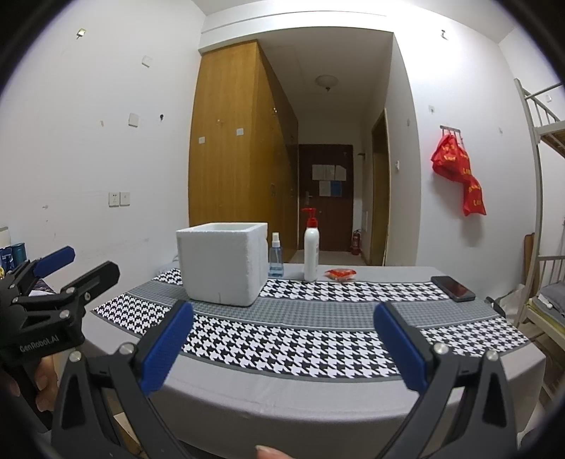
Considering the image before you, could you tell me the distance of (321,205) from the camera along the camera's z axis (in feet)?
13.081

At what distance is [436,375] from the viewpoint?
0.049 metres

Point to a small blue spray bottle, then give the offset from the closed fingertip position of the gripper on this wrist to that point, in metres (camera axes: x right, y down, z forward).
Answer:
(275,259), offset (-0.024, 0.019, 0.494)

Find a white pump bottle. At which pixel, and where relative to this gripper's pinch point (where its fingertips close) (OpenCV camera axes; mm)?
(310, 255), offset (72, 5, 439)

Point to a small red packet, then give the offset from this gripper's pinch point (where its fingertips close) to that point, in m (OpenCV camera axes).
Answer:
(339, 273), offset (0.155, 0.056, 0.453)

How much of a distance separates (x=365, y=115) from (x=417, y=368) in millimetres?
3825

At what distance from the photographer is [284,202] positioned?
289.8 centimetres

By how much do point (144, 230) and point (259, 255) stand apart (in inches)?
46.22

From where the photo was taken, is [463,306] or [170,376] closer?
[170,376]

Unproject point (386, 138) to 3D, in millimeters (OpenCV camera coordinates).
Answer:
(1112, -1086, 1945)

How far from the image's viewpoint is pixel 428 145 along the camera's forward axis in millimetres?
1174

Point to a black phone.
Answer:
(453,287)

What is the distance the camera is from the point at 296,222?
3.973 m

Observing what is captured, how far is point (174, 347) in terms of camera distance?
8.2cm

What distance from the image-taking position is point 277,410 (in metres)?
0.184

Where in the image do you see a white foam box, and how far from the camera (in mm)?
[223,261], 423 mm

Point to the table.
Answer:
(317, 406)

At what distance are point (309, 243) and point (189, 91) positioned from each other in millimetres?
1862

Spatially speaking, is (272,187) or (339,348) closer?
(339,348)

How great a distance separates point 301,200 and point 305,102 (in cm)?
183.3

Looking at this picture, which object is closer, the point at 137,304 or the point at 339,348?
the point at 339,348

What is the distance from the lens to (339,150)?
146.84 inches

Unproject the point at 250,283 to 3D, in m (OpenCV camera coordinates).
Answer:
(-0.066, 0.088, 0.430)
